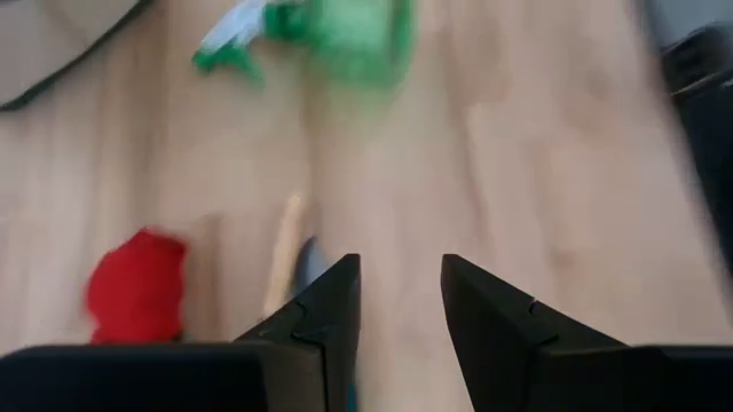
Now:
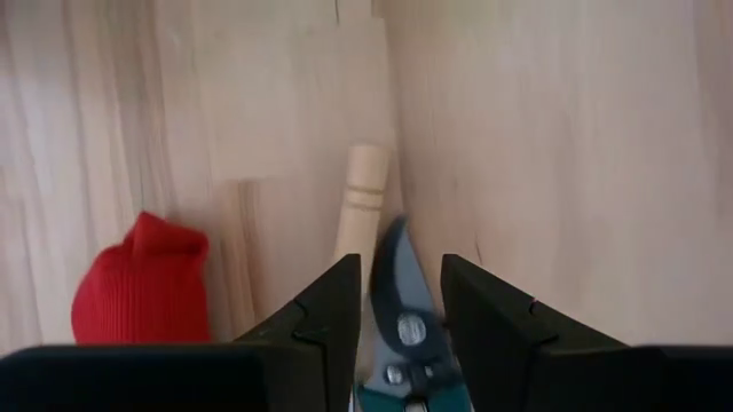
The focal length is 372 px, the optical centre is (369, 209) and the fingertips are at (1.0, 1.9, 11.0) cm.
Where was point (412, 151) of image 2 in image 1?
[323, 202]
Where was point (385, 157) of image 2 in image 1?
[305, 203]
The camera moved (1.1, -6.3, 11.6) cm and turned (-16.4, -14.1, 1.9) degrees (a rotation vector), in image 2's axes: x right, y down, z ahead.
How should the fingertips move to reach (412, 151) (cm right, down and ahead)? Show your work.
In image 1: (323, 202)
Lens distortion: small
With the camera's turn undone = (323, 202) rotated by (16.4, 14.1, -1.9) degrees = (414, 91)
Disparity in y = 91 - 151 = -60 px
Pixels from centre = 91 - 209 = -118 px
Depth = (focal length * move down - pixels from centre * move ahead) / disparity = (372 * (-6.3) - (-118) * 11.6) / (-60) = (-2343.6 - (-1368.8)) / (-60) = -974.8 / (-60) = 16.2 cm
Right of the camera = (x - centre x) * depth / focal length = (412 - 369) * 16.2 / 372 = 1.9 cm
Down from the camera = (y - centre y) * depth / focal length = (151 - 209) * 16.2 / 372 = -2.5 cm
Offset = (right, down, depth) - fingertips = (1.9, -2.5, 16.2) - (1.0, 1.9, 11.0) = (0.9, -4.4, 5.2) cm
Between the fingers? no
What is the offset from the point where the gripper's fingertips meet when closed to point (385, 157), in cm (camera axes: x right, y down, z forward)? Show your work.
In image 1: (305, 203)
Lens distortion: small
With the camera's turn undone = (305, 203) rotated by (16.4, 14.1, -1.9) degrees = (395, 94)
Disparity in y = 94 - 157 = -63 px
Pixels from centre = 94 - 209 = -115 px
Depth = (focal length * move down - pixels from centre * move ahead) / disparity = (372 * (-6.3) - (-115) * 11.6) / (-63) = (-2343.6 - (-1334)) / (-63) = -1009.6 / (-63) = 16.0 cm
Right of the camera = (x - centre x) * depth / focal length = (385 - 369) * 16.0 / 372 = 0.7 cm
Down from the camera = (y - centre y) * depth / focal length = (157 - 209) * 16.0 / 372 = -2.2 cm
Offset = (right, down, depth) - fingertips = (0.7, -2.2, 16.0) - (1.0, 1.9, 11.0) = (-0.3, -4.1, 5.0) cm
Between the fingers? no
